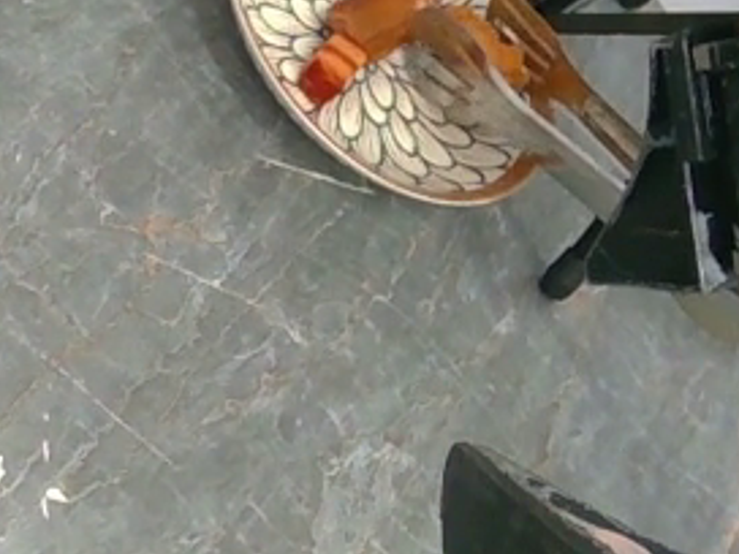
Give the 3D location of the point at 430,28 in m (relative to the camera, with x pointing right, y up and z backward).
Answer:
(0.027, 0.126, -0.627)

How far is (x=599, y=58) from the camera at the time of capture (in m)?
0.772

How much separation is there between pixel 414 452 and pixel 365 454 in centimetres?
2.9

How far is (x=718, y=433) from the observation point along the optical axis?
693 millimetres

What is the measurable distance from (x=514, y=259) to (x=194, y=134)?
0.194 metres

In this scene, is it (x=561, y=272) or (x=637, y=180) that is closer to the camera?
(x=637, y=180)

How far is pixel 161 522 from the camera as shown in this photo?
0.444 meters

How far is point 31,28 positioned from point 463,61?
224 millimetres

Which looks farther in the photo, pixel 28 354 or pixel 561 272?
pixel 561 272

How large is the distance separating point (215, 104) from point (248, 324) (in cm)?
11.1

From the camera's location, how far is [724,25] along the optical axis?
483 mm

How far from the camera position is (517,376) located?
606mm

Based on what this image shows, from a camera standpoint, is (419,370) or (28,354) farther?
(419,370)

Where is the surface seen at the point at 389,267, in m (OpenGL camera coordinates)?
(0.007, 0.004, -0.581)

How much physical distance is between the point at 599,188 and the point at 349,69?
0.418 feet

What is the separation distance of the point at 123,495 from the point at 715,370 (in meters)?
0.397

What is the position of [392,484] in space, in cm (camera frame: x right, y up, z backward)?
(0.8, -9.2, -52.8)

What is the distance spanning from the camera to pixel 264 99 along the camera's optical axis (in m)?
0.573

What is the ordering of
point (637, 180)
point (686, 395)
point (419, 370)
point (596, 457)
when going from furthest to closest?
point (686, 395), point (596, 457), point (419, 370), point (637, 180)

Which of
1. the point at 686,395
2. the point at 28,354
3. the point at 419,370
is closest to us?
the point at 28,354

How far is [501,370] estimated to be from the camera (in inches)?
23.71

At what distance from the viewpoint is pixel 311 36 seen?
59.6 cm

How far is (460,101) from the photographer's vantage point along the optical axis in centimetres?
63.7
